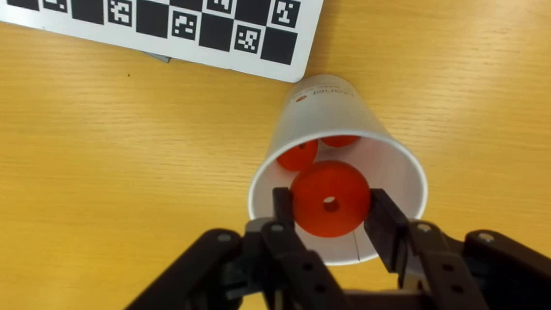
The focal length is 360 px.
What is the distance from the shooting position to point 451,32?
23.9 centimetres

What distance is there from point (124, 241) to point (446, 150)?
312mm

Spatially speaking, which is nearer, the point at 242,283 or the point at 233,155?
the point at 242,283

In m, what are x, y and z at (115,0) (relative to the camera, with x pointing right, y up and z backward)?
(-0.097, 0.093, -0.215)

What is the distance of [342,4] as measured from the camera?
0.759 feet

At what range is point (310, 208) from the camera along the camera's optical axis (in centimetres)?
16.5

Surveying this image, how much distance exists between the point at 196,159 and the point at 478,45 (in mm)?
223

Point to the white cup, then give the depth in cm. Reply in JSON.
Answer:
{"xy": [326, 112], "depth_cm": 17.8}

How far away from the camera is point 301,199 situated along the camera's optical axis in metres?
0.164

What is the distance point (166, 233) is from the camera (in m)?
0.349

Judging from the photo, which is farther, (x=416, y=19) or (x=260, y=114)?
(x=260, y=114)

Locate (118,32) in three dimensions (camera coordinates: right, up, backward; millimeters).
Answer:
(-99, 77, -224)

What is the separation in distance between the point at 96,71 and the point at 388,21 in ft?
0.686

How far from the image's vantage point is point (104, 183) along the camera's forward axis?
318 millimetres

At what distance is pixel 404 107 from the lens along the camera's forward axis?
269mm

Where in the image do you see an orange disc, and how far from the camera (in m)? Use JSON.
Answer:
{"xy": [331, 187], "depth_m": 0.162}

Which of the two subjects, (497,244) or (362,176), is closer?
(497,244)

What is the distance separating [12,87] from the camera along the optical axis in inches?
10.66

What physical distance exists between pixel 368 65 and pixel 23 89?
261 mm
